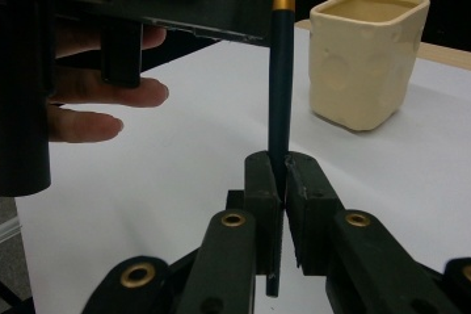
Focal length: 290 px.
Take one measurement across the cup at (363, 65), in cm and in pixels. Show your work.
True size ≈ 9.3 cm
Edges: (310, 65), (412, 65)
Size in pixels = 412 - 310 = 102 px
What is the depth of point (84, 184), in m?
0.28
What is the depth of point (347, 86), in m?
0.26
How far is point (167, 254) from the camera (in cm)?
21.2
